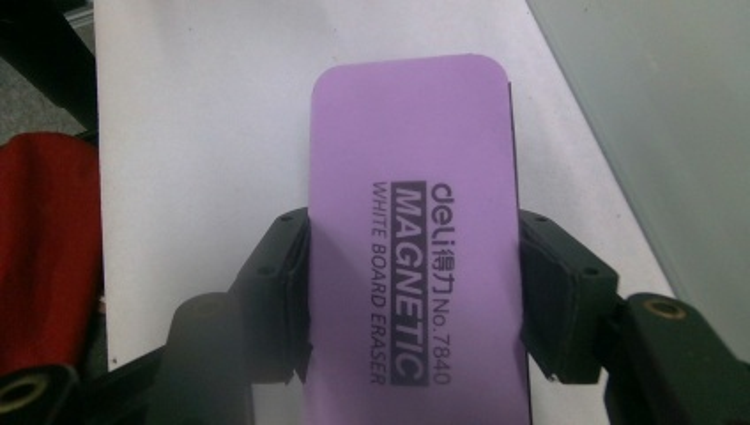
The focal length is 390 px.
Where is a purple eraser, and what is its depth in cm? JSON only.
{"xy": [418, 362], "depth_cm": 7.4}
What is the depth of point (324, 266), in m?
0.082
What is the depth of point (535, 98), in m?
0.146
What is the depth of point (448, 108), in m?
0.084
